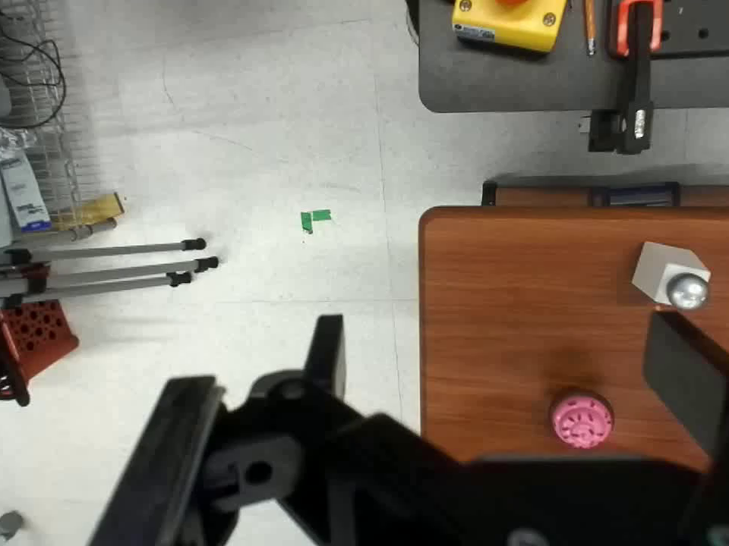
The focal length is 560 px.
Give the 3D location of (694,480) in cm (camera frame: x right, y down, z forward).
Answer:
(5.4, 3.4, 8.9)

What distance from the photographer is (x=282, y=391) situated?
0.367ft

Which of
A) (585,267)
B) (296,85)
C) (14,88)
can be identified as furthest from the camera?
(14,88)

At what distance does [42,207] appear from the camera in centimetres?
137.6

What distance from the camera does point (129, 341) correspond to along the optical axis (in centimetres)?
152.3

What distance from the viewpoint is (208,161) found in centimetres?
134.6

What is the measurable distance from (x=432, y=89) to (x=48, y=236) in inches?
50.65

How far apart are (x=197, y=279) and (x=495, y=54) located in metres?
1.135

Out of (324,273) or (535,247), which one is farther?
(324,273)

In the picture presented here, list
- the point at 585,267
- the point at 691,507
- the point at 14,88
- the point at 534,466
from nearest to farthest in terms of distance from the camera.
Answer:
the point at 691,507 → the point at 534,466 → the point at 585,267 → the point at 14,88

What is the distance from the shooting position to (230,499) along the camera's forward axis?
113 mm

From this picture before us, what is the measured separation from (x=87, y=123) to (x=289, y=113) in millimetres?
517

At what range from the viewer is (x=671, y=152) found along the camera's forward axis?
1099 mm

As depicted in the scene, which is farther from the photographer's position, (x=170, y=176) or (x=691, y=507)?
(x=170, y=176)

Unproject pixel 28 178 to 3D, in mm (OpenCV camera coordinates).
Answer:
(-781, -221, 1353)

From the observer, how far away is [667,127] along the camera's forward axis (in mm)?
1093

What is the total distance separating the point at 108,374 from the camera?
1.568m

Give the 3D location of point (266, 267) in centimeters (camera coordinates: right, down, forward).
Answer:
(-23.5, -1.4, 137.0)

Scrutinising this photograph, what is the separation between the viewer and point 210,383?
0.374 feet

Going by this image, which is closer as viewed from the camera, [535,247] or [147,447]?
[147,447]

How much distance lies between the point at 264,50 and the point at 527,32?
974 mm

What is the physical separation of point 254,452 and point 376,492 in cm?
3.8

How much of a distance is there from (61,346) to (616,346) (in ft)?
4.811
